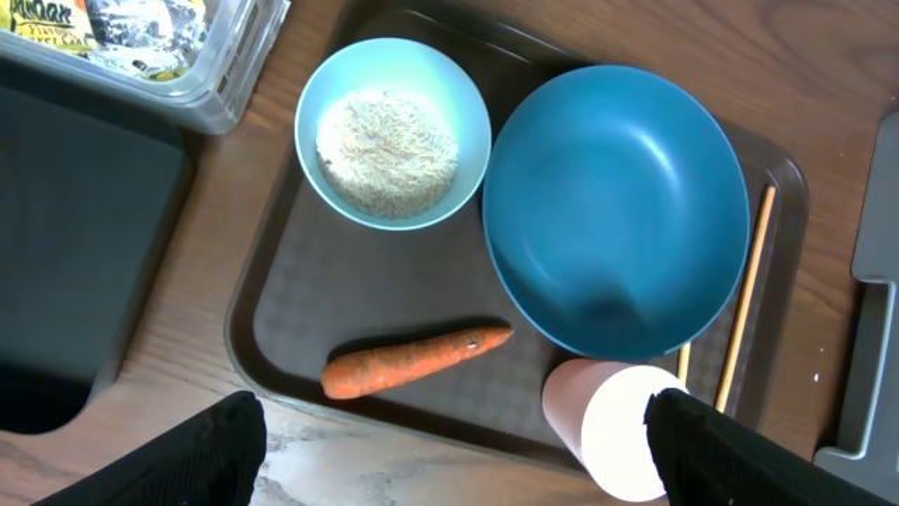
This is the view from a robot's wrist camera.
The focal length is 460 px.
Please say whether the small light blue bowl at column 382, row 63 appears left or right of the large dark blue bowl at column 615, row 203 in the photo. left
Which side should the gripper move toward to increase its distance from the black tray at column 335, row 295? right
Is rightward gripper motion going to take it toward the orange carrot? Reply YES or NO. NO
When the large dark blue bowl at column 615, row 203 is moved to the orange carrot, is the motion up or down in the image? down
